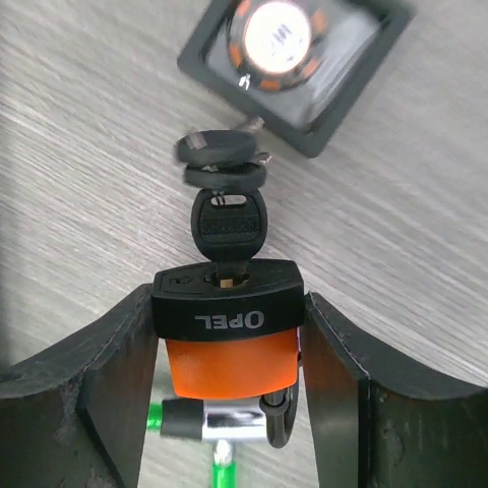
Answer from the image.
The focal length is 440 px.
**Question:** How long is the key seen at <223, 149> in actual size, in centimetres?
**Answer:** 2.5 centimeters.

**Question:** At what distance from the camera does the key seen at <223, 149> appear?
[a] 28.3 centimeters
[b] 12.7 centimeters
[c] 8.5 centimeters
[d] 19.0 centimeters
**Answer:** b

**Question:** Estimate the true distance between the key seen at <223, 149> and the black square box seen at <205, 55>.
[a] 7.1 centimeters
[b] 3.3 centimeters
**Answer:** a

